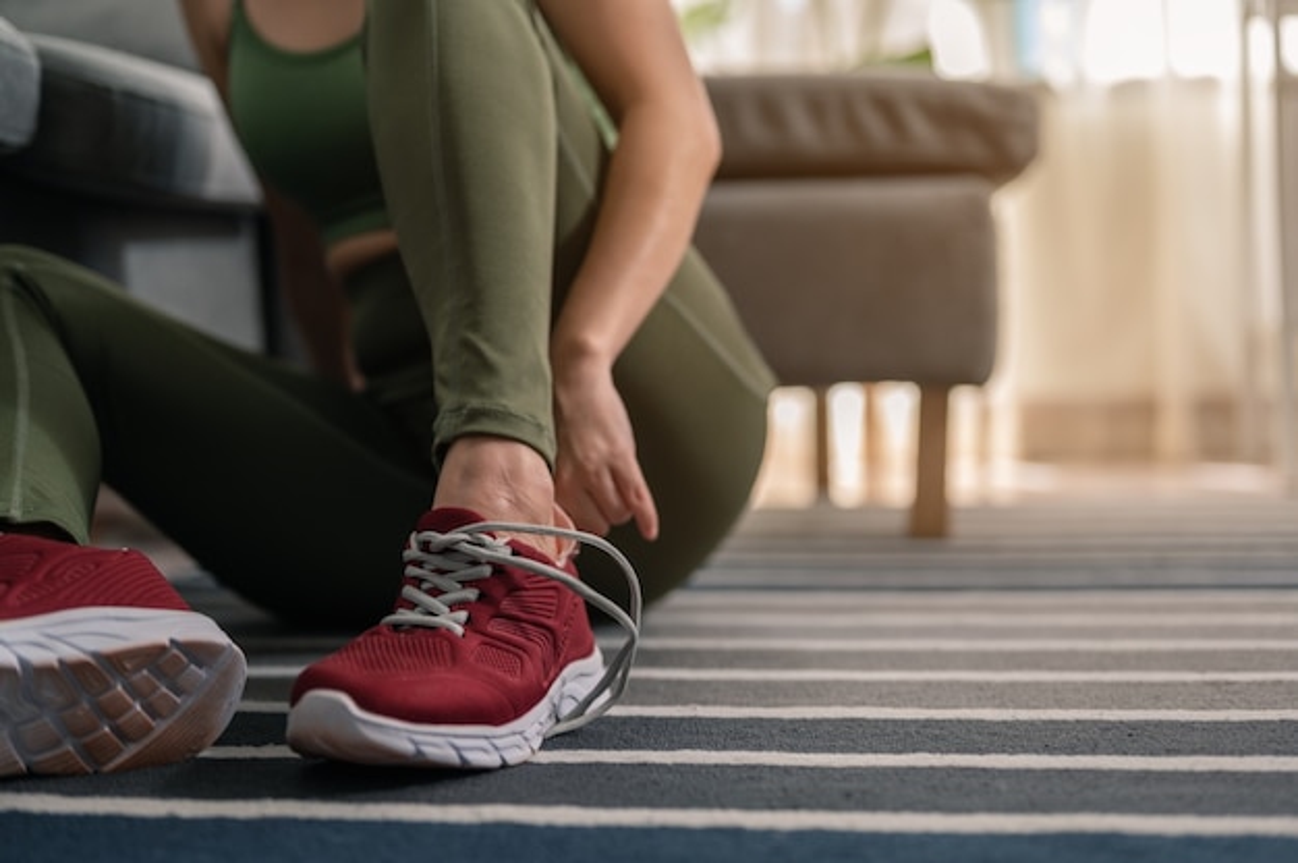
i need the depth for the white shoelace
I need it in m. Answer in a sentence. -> Along the camera's viewing axis, the white shoelace is 1.25 m out.
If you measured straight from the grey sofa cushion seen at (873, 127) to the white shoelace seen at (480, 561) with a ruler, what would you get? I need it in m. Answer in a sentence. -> The distance separating the grey sofa cushion seen at (873, 127) and the white shoelace seen at (480, 561) is roughly 1.21 m.
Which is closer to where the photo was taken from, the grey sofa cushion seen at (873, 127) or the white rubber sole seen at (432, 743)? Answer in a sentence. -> The nearer to the camera, of the grey sofa cushion seen at (873, 127) and the white rubber sole seen at (432, 743), is the white rubber sole.
